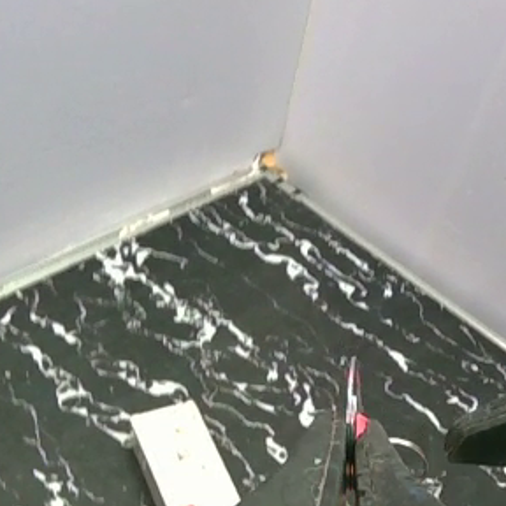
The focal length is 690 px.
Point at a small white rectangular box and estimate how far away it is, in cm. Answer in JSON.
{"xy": [192, 489], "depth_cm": 51.7}
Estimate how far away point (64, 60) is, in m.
0.588
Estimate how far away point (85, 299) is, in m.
0.660
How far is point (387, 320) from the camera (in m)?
0.751
